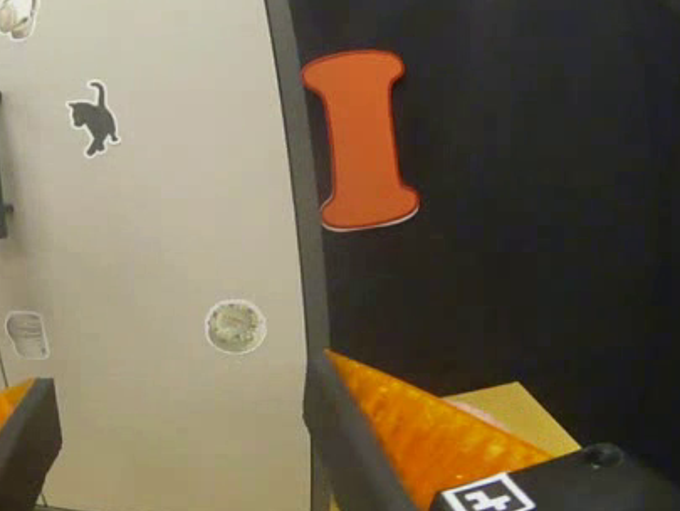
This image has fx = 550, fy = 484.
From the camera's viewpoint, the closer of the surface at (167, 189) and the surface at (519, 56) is the surface at (167, 189).
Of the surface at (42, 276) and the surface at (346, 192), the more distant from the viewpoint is the surface at (346, 192).
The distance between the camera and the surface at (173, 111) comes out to 33.3 centimetres.
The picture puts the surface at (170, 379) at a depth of 37.9 centimetres.
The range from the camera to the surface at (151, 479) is 40.7 centimetres.
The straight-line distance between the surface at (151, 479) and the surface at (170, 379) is 12.2 centimetres.
